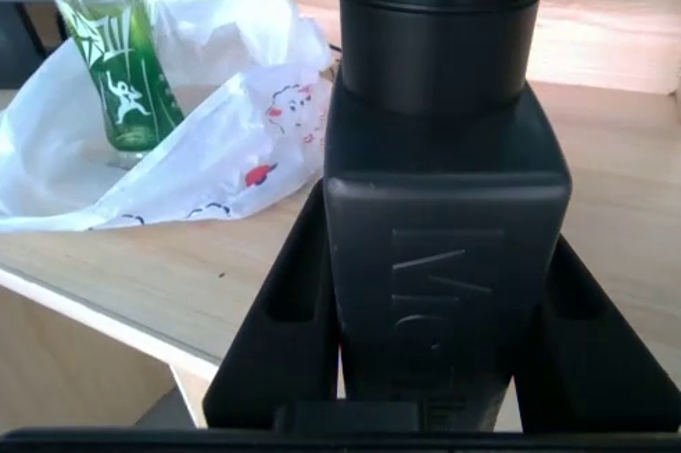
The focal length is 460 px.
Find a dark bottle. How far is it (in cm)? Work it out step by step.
Pixel: (450, 182)
Opposite edges: (325, 192), (569, 192)
Size in the image = 569 - 325 = 244 px
True size ≈ 3.5 cm
Distance = focal length × true size / size in the image = 460 × 3.5 / 244 = 6.6 cm
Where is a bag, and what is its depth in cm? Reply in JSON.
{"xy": [33, 178], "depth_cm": 33.9}
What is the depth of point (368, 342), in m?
0.084
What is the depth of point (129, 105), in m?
0.378
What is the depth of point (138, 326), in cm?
26.0
